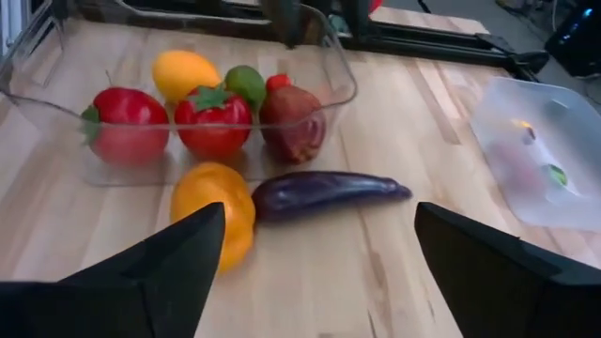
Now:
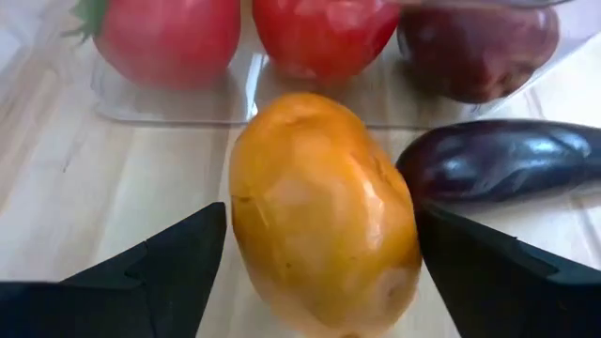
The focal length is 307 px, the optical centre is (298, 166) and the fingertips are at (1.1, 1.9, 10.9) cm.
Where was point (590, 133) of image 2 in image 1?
[346, 175]
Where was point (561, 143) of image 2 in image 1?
[327, 180]
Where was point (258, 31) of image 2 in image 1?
[179, 135]
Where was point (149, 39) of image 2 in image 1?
[122, 145]
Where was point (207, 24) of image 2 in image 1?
[151, 137]
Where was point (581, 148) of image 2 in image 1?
[338, 183]
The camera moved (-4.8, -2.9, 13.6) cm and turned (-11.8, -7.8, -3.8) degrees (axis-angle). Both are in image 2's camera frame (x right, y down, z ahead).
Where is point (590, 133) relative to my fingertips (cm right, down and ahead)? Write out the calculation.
Same point in image 1: (346, 175)
Lens distortion: small
With the camera's turn undone = (346, 175) rotated by (11.8, 7.8, 3.8) degrees = (393, 115)
Parallax in x = 393 − 590 = -197 px
Pixels from centre = 393 − 298 = 95 px
Depth = (focal length × move right − pixels from centre × move ahead) / parallax = (307 × (-4.8) − 95 × 13.6) / (-197) = (-1473.6 − 1292) / (-197) = -2765.6 / (-197) = 14.0 cm
Right of the camera ≈ 13.5 cm
Down from the camera ≈ -1.5 cm
Offset = (right, down, depth) − fingertips = (13.5, -1.5, 14.0) − (1.1, 1.9, 10.9) = (12.4, -3.4, 3.1) cm
Between the fingers? no
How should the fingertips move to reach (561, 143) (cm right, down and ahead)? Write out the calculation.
Same point in image 1: (327, 180)
Lens distortion: small
With the camera's turn undone = (327, 180) rotated by (11.8, 7.8, 3.8) degrees = (372, 119)
Parallax in x = 372 − 561 = -189 px
Pixels from centre = 372 − 298 = 74 px
Depth = (focal length × move right − pixels from centre × move ahead) / parallax = (307 × (-4.8) − 74 × 13.6) / (-189) = (-1473.6 − 1006.4) / (-189) = -2480 / (-189) = 13.1 cm
Right of the camera ≈ 11.4 cm
Down from the camera ≈ -1.0 cm
Offset = (right, down, depth) − fingertips = (11.4, -1.0, 13.1) − (1.1, 1.9, 10.9) = (10.3, -2.9, 2.2) cm
Between the fingers? no
